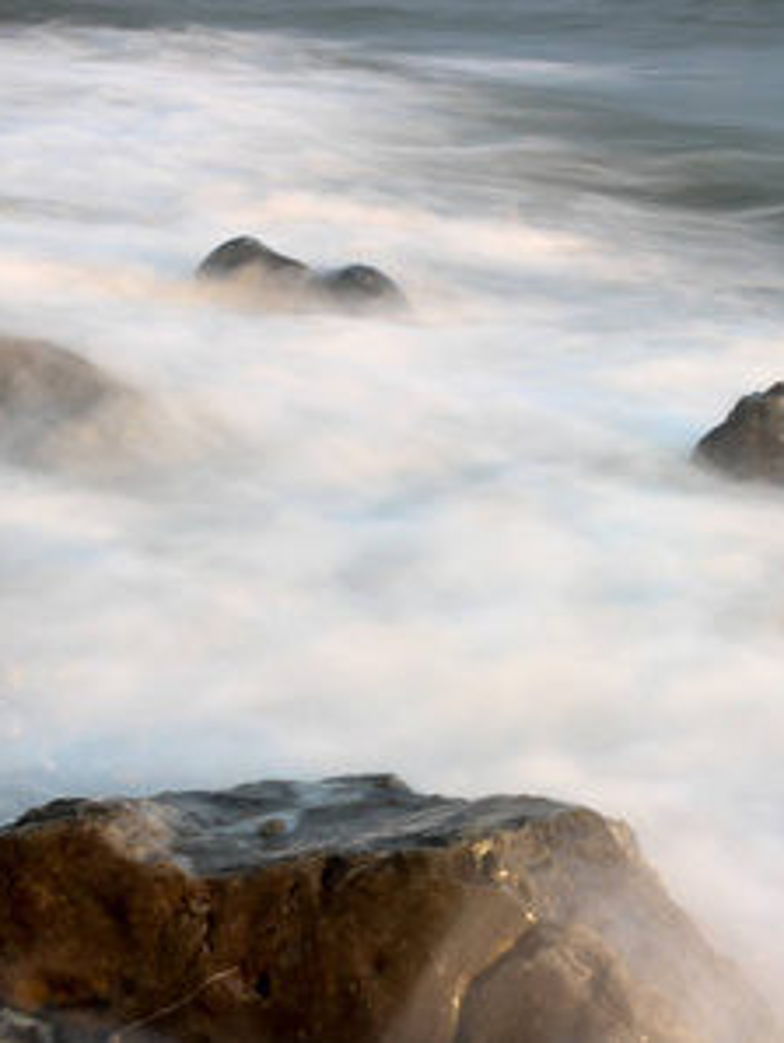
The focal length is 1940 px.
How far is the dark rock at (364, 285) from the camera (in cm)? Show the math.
Endpoints: (313, 283), (398, 287)
True size ≈ 28.6 cm
Size in pixels = √((398 - 313)² + (287 - 283)²) = 85 px
Distance from the camera = focal length · true size / size in pixels = 1940 · 28.6 / 85 = 652.8 cm
